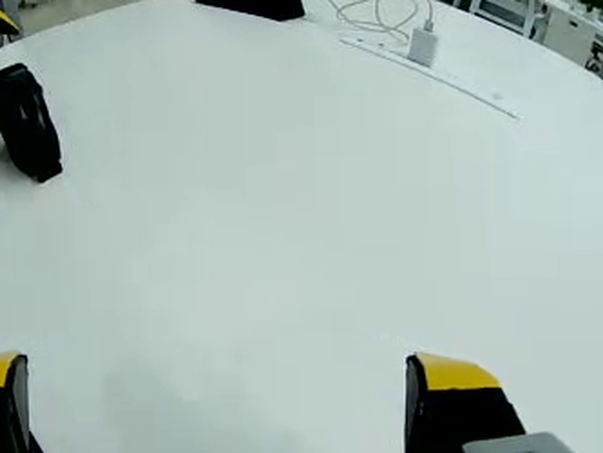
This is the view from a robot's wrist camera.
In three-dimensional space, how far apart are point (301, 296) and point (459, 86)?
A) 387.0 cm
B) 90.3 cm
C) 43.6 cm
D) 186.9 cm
C)

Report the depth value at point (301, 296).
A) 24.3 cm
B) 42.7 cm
A)

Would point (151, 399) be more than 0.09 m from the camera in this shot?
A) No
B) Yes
B)

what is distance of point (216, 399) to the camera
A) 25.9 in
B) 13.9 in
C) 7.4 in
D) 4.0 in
C)

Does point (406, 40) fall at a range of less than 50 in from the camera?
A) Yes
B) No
A)

